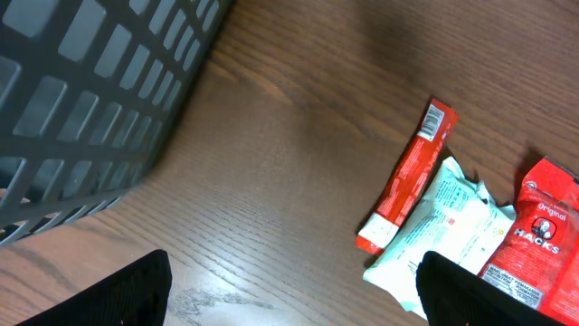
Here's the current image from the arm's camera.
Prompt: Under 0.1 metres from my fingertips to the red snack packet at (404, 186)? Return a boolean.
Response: false

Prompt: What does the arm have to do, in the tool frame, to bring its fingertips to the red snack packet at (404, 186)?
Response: right 0.104 metres, down 0.065 metres and forward 0.161 metres

